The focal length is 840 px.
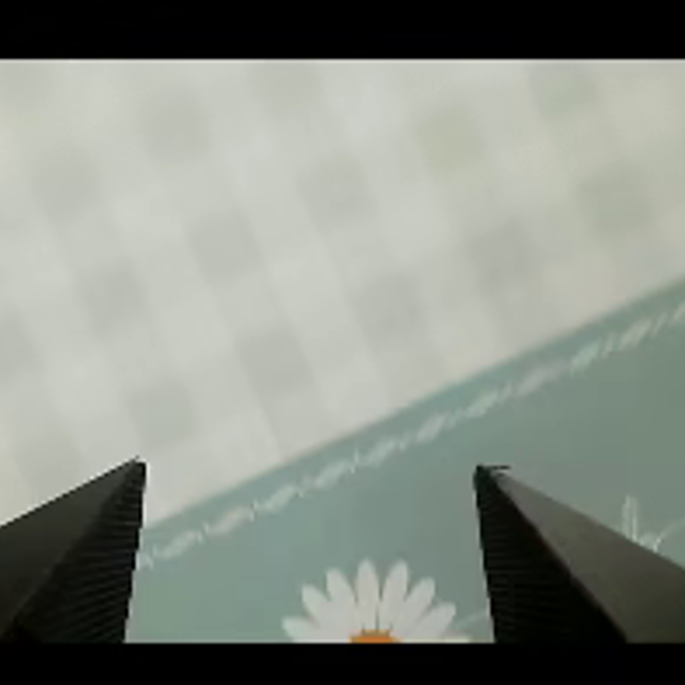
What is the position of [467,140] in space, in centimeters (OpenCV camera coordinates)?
(7.9, -12.8, 53.6)

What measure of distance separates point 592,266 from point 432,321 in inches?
4.23

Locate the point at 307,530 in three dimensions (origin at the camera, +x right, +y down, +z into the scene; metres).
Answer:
(-0.022, 0.118, 0.520)

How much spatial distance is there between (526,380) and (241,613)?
23.1 centimetres

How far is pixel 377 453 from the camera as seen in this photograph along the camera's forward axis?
0.525 m

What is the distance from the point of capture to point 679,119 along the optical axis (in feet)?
1.766

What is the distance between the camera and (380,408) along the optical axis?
0.528 metres

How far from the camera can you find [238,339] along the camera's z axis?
1.739ft

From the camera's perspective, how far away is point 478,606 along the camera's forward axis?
0.515 meters

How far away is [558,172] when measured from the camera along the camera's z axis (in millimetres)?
537

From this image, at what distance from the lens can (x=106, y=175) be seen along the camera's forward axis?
0.535 meters

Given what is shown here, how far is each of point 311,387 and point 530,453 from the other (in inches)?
5.66

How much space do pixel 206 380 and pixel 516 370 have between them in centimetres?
19.6

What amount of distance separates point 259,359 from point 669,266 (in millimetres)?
267

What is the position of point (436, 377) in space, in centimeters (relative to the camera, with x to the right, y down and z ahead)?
(5.9, 2.2, 53.0)

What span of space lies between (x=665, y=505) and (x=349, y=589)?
0.204 meters

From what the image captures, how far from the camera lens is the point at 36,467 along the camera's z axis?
0.523m

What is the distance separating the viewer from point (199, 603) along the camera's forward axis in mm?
515
